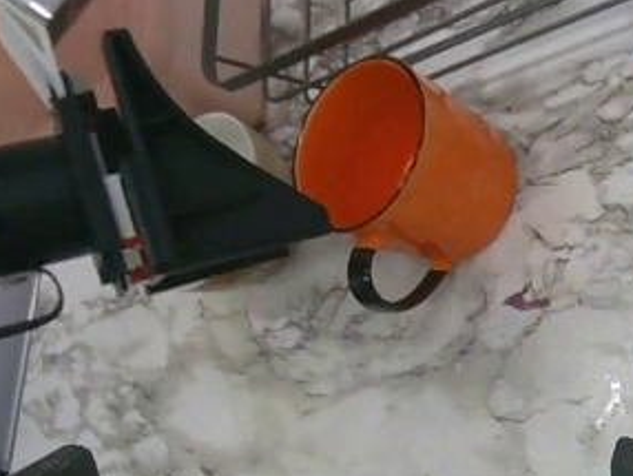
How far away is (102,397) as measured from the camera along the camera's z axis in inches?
27.35

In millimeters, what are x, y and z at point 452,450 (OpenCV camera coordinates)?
(72, 112, 444)

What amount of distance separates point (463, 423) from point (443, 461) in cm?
2.3

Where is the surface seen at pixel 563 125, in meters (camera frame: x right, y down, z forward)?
(0.128, -0.058, 0.450)

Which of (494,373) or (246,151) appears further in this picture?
(246,151)

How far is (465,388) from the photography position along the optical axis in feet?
1.473

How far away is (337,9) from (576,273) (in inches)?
10.83

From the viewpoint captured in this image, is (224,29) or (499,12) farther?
(224,29)

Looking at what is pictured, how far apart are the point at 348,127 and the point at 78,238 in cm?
15.2

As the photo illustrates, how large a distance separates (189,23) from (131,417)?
0.287 m

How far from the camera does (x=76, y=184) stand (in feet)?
1.280

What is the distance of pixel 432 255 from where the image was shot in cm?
45.1

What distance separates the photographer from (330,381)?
0.520m

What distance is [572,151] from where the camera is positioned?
442 millimetres

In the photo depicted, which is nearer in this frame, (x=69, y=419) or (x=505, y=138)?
(x=505, y=138)

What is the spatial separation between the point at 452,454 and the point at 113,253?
7.85 inches

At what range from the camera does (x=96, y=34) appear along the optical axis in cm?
53.1

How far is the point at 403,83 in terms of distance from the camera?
1.432 feet

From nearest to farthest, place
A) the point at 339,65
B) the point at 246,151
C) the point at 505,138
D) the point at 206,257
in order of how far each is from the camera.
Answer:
1. the point at 206,257
2. the point at 505,138
3. the point at 246,151
4. the point at 339,65

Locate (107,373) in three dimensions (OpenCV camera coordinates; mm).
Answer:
(-166, 108, 698)

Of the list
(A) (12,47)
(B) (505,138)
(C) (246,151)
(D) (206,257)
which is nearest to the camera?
(D) (206,257)

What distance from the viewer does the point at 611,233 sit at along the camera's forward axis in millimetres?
413

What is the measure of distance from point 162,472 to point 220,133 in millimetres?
242
